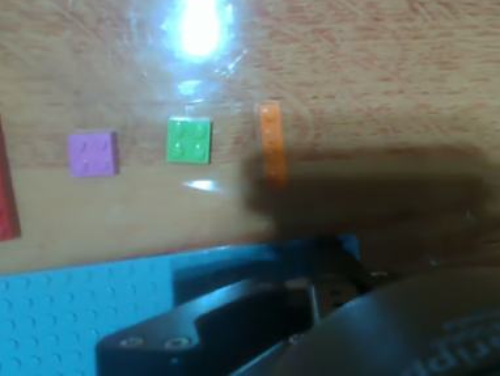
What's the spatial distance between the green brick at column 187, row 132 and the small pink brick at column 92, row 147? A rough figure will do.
Approx. 4 centimeters.

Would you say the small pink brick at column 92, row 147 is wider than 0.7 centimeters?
Yes.

